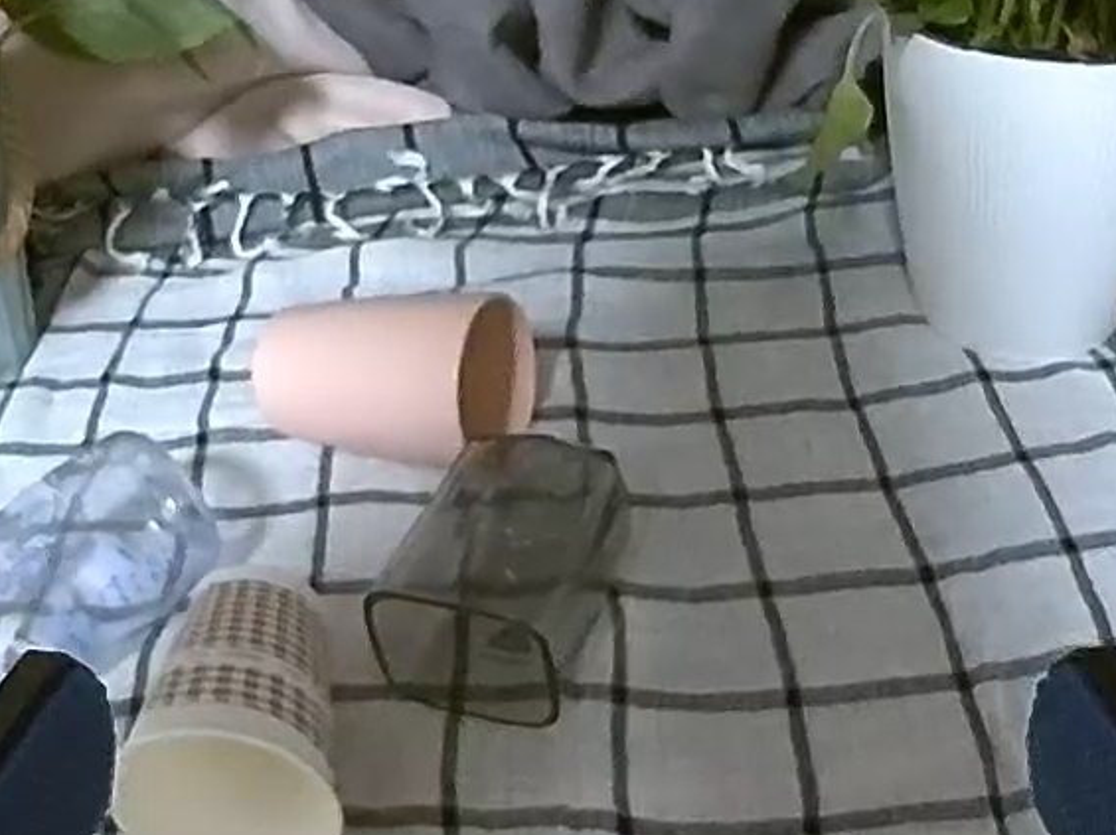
the depth move for the patterned paper cup at pixel (228, 755) to reach the pink cup at pixel (413, 379), relative to the camera, is farther
Horizontally in the image, the patterned paper cup at pixel (228, 755) is, relative to the white plant pot at pixel (1028, 174), to the left.
Moving the pink cup at pixel (413, 379) over to the white plant pot at pixel (1028, 174) requires a horizontal shift in the frame to the right.
The answer for where the pink cup at pixel (413, 379) is vertically in the image relative to the white plant pot at pixel (1028, 174) is down.
